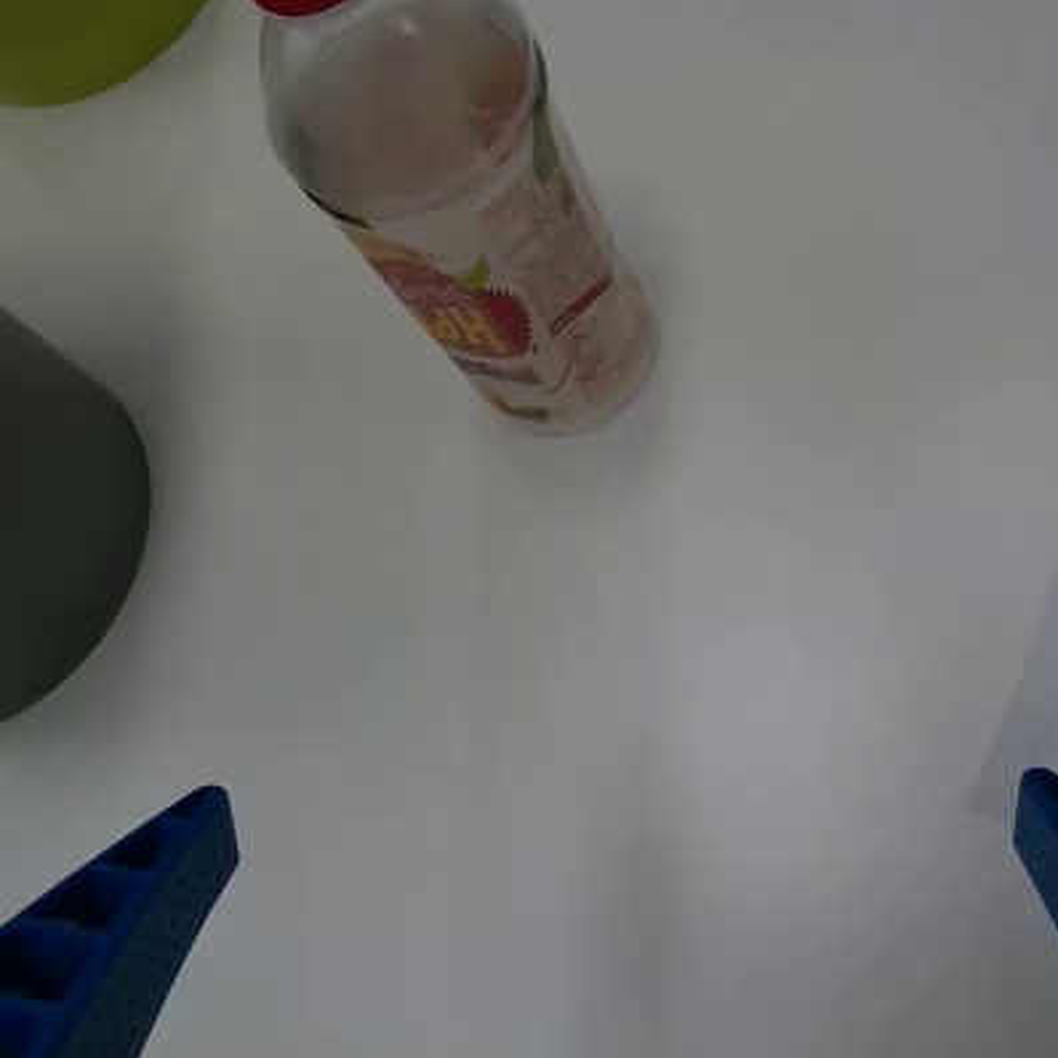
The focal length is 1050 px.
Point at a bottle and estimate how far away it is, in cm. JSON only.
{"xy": [414, 102], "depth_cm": 22.7}
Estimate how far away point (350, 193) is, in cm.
24.1
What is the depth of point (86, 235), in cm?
45.4
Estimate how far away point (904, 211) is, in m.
0.377
